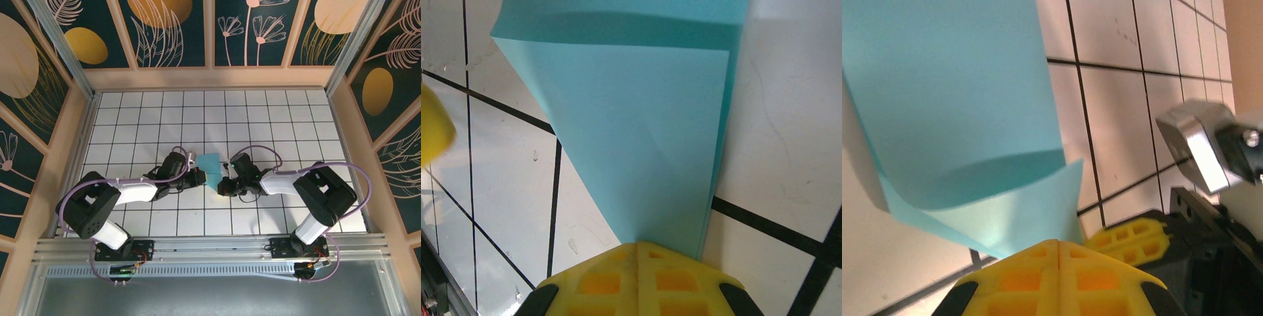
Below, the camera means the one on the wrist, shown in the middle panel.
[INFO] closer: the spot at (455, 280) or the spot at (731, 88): The spot at (731, 88)
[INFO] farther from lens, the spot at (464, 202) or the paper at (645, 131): The spot at (464, 202)
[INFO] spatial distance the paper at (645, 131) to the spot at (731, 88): 2.8 cm
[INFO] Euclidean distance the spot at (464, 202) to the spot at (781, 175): 22.5 cm
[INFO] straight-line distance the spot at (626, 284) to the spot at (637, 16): 7.5 cm
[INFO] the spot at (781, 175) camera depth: 6.2 cm
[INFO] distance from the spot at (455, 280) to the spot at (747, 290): 29.7 cm
